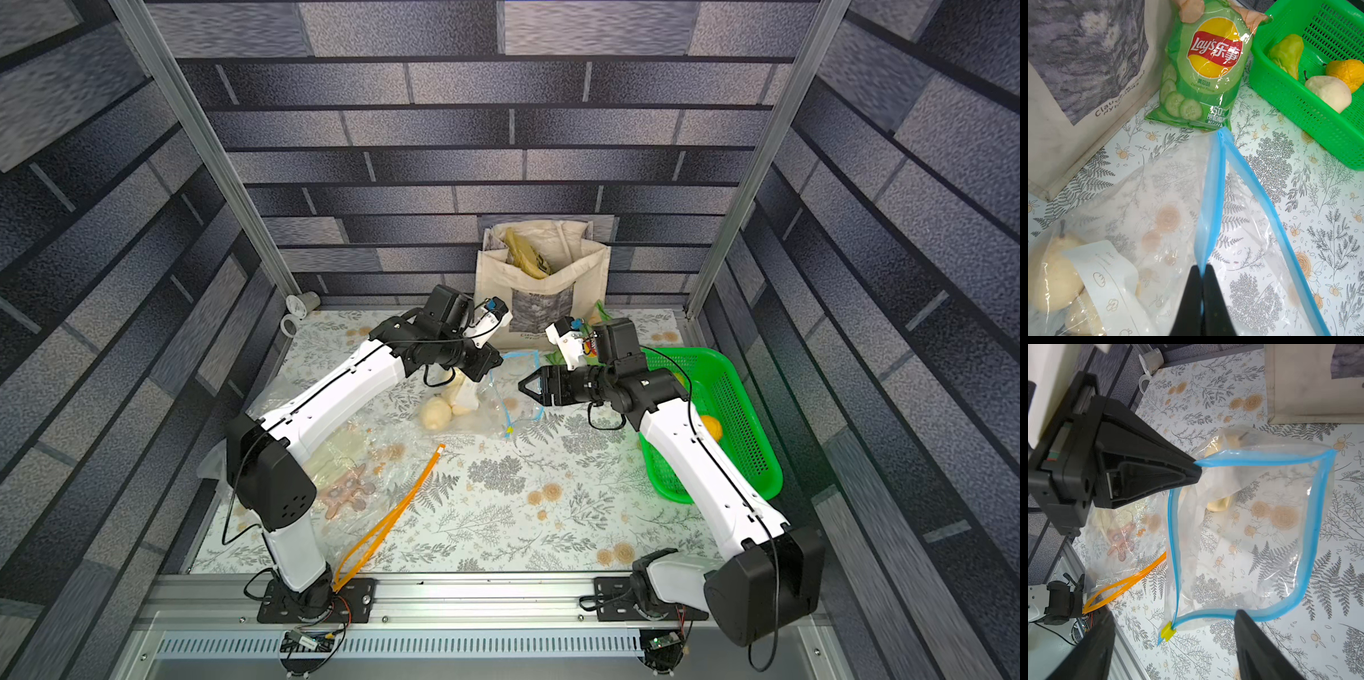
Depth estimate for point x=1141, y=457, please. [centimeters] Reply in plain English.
Depth: 12.3 centimetres.
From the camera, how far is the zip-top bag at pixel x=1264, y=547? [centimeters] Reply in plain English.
About 33.3 centimetres.
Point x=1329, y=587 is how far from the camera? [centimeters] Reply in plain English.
I'd say 27.9 centimetres.
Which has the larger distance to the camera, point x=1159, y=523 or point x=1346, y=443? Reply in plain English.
My answer is point x=1159, y=523.
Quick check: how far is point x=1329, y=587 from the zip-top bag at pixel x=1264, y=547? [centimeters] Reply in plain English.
Just about 9.4 centimetres.
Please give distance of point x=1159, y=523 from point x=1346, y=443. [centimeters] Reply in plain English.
Just about 37.2 centimetres.
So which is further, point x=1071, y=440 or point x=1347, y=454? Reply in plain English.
My answer is point x=1347, y=454.
